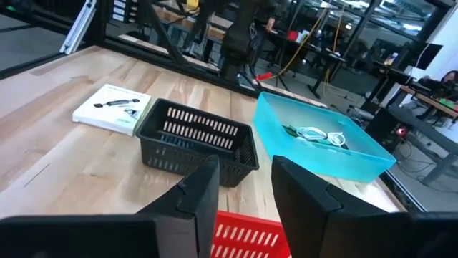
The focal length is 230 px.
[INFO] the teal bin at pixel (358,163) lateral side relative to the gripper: right
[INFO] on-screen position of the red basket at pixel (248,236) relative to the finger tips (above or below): below
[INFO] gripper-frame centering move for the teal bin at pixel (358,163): right 23 cm / down 16 cm
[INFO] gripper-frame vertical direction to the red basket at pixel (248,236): down
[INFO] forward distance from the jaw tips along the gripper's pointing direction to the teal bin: 29 cm
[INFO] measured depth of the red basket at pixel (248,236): 22 cm
